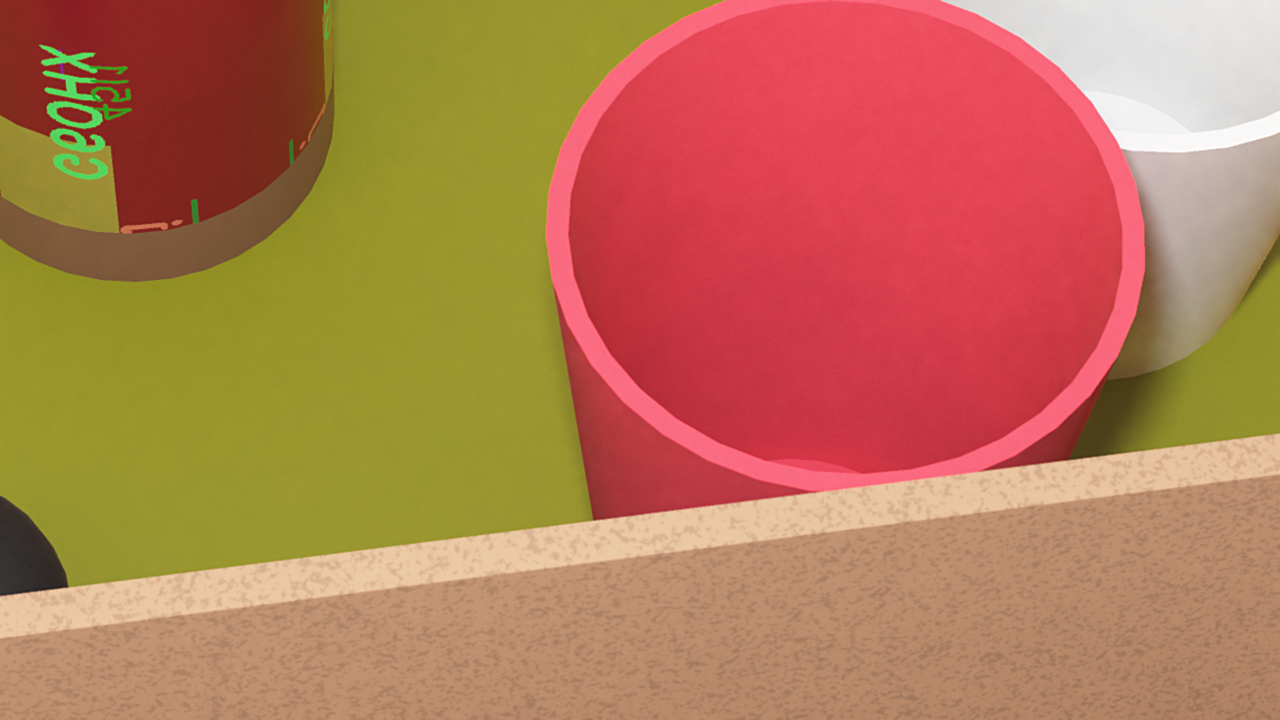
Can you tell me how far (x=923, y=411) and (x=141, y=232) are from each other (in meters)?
0.13

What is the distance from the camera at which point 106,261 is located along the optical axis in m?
0.80

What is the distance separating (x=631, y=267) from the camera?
725 mm

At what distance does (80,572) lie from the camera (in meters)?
0.78

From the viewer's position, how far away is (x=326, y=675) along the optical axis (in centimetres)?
60.5

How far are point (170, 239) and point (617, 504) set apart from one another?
0.12 metres

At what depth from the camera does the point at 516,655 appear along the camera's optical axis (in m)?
0.61

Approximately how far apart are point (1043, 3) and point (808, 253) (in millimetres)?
84

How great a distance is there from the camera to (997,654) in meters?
0.63

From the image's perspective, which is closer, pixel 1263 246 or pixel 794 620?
pixel 794 620

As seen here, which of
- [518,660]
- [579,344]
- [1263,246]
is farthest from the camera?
[1263,246]

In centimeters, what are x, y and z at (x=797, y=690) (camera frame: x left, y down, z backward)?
(-2.0, 4.2, -63.0)

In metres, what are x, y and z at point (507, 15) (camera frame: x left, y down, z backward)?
(0.022, -0.058, -0.835)

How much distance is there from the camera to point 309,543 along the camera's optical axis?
30.84 inches

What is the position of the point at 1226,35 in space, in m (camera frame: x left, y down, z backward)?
(-0.094, -0.052, -0.803)

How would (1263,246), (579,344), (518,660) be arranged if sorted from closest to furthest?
(518,660) < (579,344) < (1263,246)

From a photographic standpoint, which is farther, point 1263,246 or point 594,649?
point 1263,246

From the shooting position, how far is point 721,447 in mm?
664

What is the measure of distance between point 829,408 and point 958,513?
182 millimetres

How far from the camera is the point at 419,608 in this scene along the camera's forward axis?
59.4 cm

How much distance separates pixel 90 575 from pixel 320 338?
0.06 m

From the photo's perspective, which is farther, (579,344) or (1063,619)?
(579,344)

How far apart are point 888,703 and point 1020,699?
18mm
